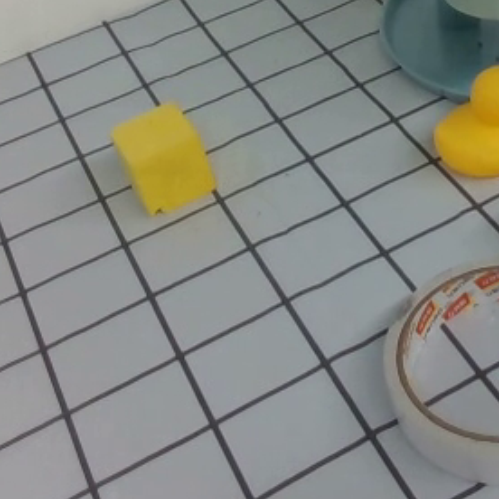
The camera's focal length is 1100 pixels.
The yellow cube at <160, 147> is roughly 3.6 cm across.
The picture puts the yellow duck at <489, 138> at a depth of 50.1 cm.
